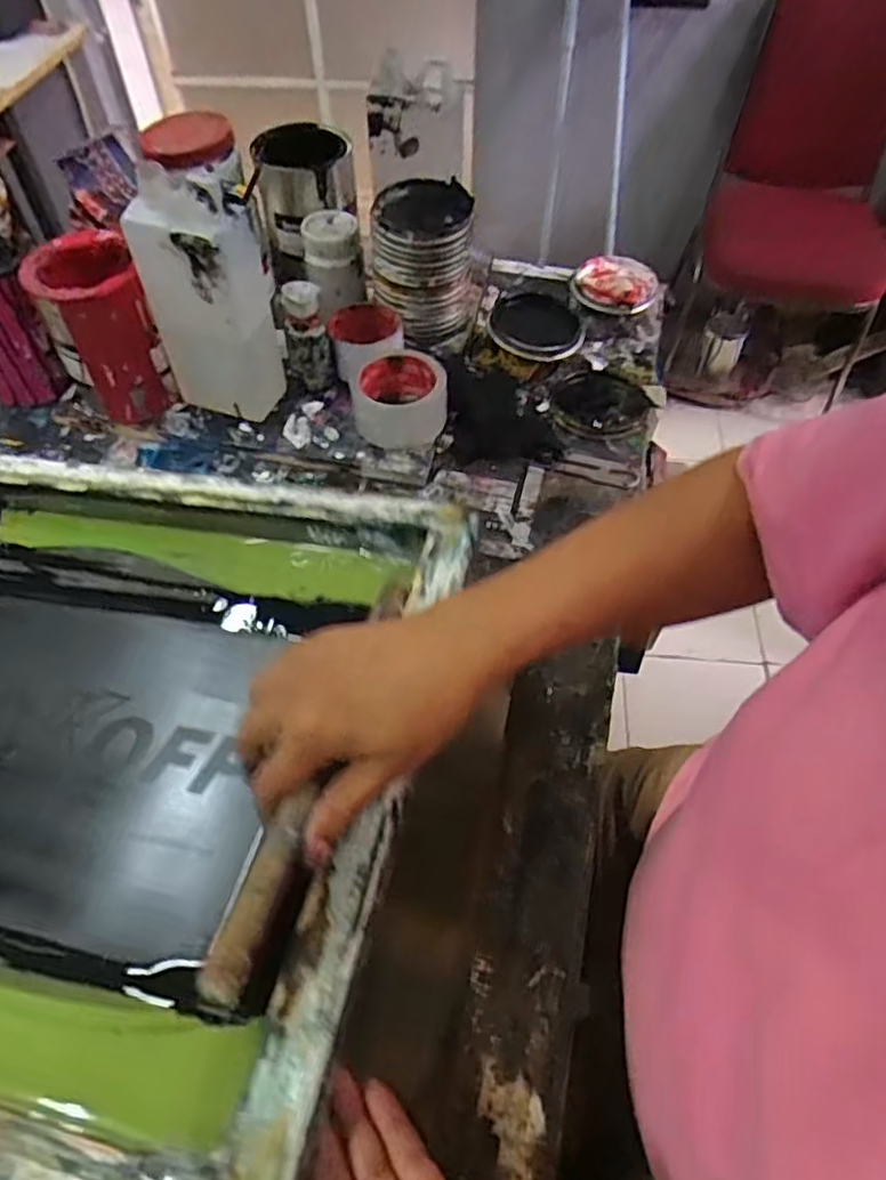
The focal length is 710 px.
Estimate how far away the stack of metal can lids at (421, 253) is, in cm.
76.5
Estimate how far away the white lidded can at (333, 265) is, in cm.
77.3
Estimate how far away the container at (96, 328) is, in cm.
68.6
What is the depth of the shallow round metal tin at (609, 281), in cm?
86.8
